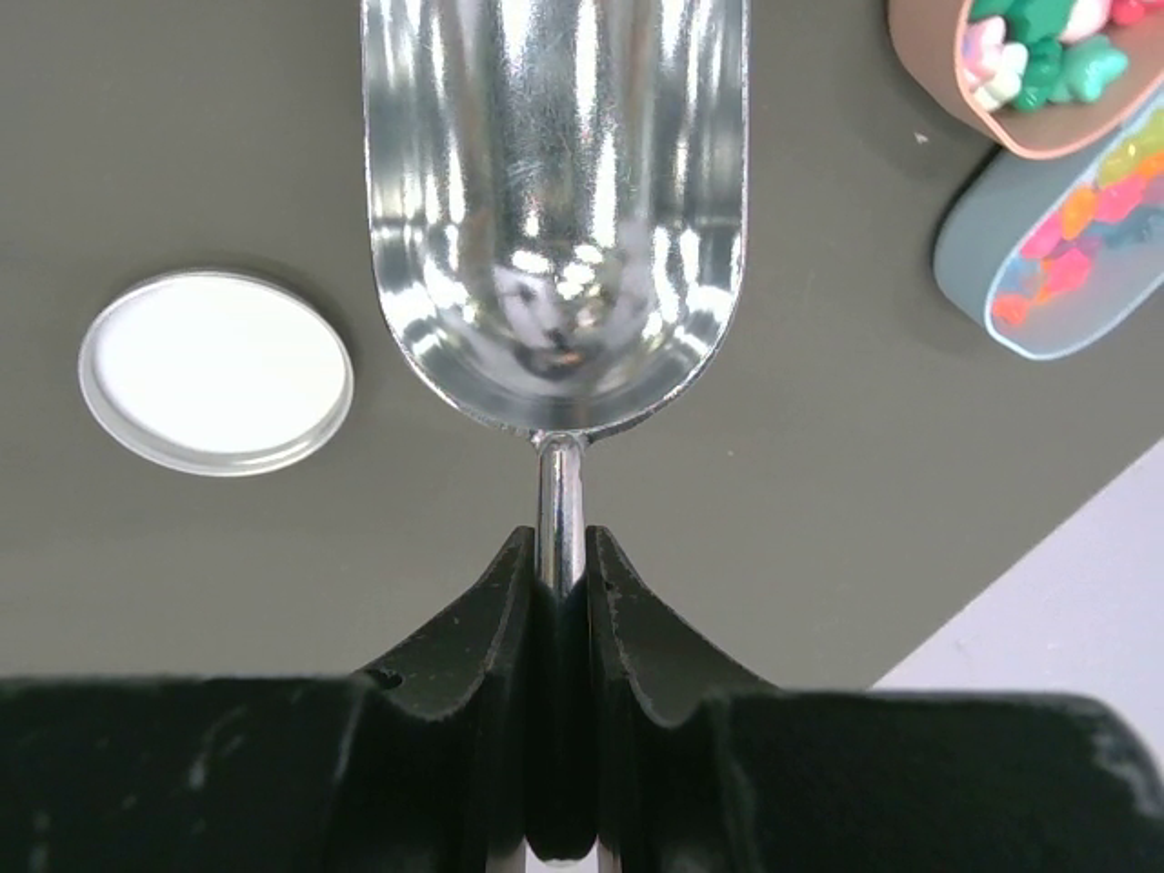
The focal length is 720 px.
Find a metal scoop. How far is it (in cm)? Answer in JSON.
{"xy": [555, 144], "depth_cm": 10.2}
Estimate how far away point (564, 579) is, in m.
0.107
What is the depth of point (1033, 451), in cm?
47.9
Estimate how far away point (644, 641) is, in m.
0.089
